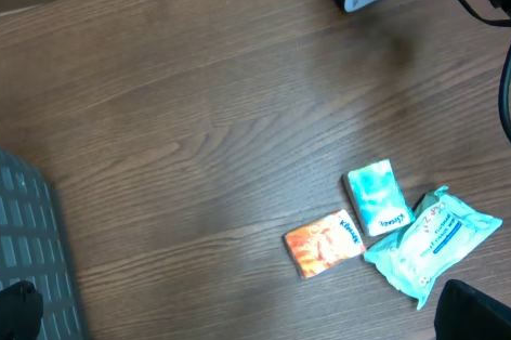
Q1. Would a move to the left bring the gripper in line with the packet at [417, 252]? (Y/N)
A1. N

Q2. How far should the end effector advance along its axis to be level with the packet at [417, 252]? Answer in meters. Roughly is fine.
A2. 0.23 metres

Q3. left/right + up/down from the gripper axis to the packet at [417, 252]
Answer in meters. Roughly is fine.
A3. right: 0.20 metres, then down: 0.16 metres

